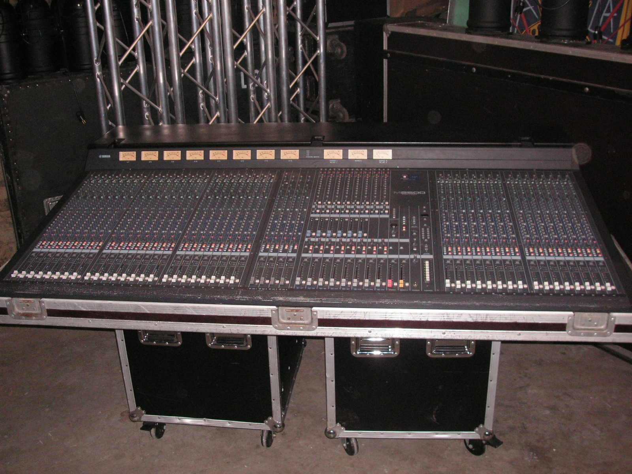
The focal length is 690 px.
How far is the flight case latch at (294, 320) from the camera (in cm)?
175.5
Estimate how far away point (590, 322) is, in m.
1.659
